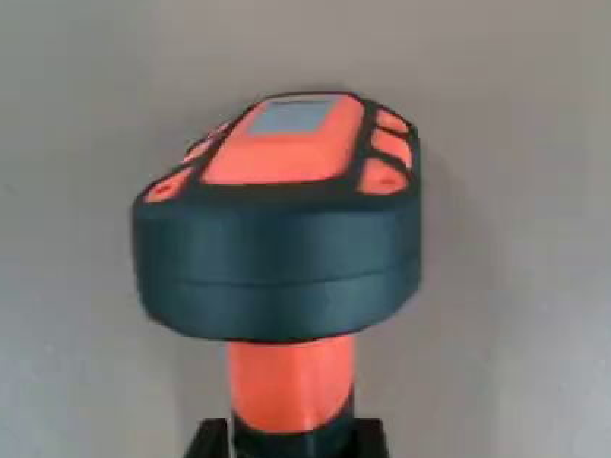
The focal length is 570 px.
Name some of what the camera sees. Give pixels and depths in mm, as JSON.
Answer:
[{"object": "barcode scanner", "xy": [282, 236], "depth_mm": 105}]

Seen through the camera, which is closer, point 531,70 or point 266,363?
point 266,363

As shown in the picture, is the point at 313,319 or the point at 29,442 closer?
the point at 313,319

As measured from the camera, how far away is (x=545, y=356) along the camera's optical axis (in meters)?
0.188

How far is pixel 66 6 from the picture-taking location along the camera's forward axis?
201 mm

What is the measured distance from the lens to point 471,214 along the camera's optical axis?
188 millimetres

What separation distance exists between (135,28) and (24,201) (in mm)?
73

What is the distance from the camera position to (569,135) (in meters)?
0.184

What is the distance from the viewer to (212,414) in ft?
0.665

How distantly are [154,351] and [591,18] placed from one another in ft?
0.613

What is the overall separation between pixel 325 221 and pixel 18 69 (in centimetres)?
15.5

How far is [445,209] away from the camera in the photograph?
18.9 cm

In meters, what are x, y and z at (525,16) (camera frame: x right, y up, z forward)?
(0.072, 0.069, 0.184)

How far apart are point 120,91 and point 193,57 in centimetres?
2.8

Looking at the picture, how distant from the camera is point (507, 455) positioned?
191 mm

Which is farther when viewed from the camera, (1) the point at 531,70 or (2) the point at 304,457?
(1) the point at 531,70

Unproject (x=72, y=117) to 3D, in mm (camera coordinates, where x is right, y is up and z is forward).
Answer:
(-82, 39, 203)

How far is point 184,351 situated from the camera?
0.203m
